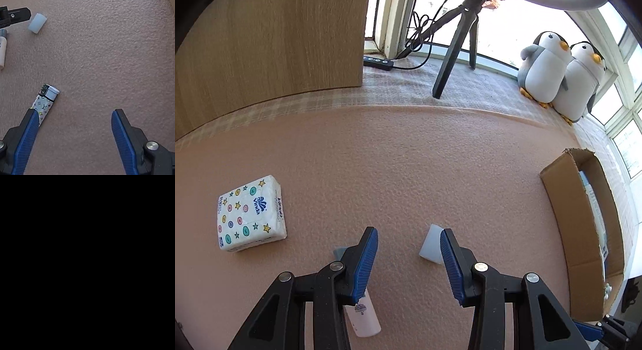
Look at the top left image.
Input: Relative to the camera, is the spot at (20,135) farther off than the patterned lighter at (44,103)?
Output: No
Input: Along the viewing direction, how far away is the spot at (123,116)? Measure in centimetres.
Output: 11.2cm
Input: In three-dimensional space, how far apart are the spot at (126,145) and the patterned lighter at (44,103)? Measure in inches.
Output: 5.0in
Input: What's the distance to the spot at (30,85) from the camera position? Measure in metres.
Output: 0.217m
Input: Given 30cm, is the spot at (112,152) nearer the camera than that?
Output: Yes
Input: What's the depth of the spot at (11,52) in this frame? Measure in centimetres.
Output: 24.8cm
